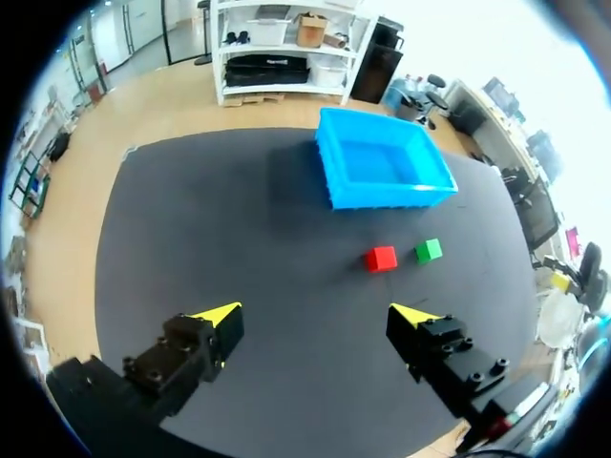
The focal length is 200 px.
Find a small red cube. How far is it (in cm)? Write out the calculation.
Location: (380, 260)
Edge pixels: (379, 247), (383, 271)
Size in the image = √((383 − 379)² + (271 − 247)²) = 24 px
Real size ≈ 3.2 cm
Distance from the camera = focal length × real size / size in the image = 200 × 3.2 / 24 = 26.7 cm
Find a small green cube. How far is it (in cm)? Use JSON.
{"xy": [430, 250], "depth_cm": 27.4}
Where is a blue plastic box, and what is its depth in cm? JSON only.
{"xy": [383, 161], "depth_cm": 35.7}
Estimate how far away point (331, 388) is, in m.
0.204
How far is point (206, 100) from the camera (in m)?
1.323
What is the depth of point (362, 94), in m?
1.605
